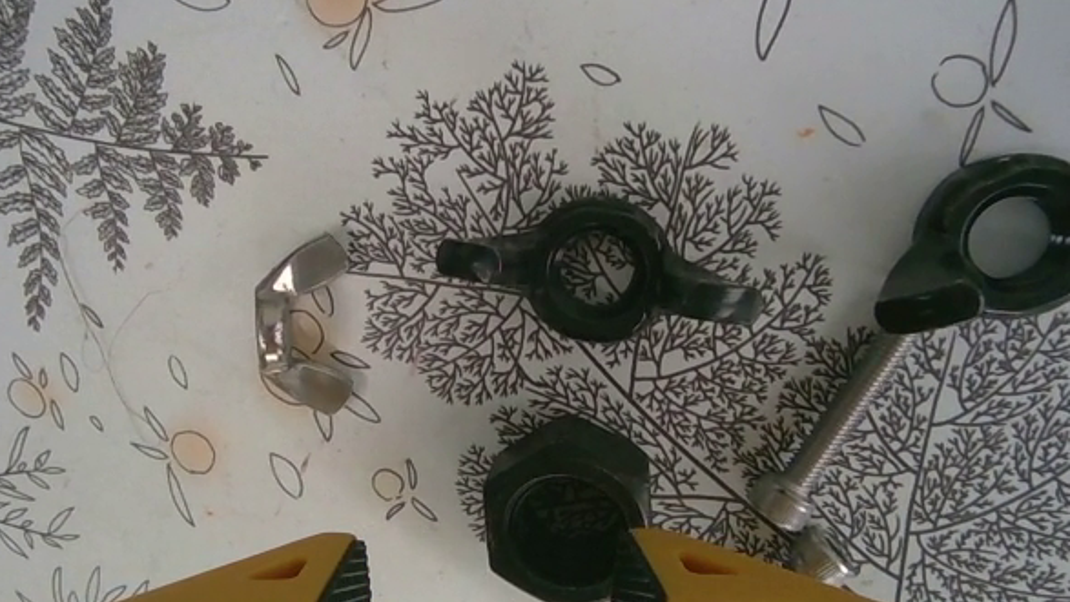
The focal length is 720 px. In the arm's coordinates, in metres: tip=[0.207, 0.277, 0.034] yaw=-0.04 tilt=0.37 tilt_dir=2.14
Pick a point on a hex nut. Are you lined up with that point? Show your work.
Hex nut: pixel (565, 508)
Where the gripper would land: (508, 531)
Offset right in the image ≈ 0.007 m
Offset up in the image ≈ -0.001 m
Image right, in the arm's axes = (cos(yaw), sin(yaw)) = (cos(-0.04), sin(-0.04)) = (0.999, -0.040)
Image up, in the arm's axes = (-sin(yaw), cos(yaw)) = (0.040, 0.999)
Move = offset right × image right + offset up × image up = 0.007 × (0.999, -0.040) + (-0.001) × (0.040, 0.999) = (0.007, -0.001) m
Goal = tip + move = (0.207, 0.277) + (0.007, -0.001) = (0.214, 0.276) m
Length of the move = √(0.007² + (-0.001)²) = 0.007 m
Lined up (within 0.02 m)? 0.007 < 0.02, so yes
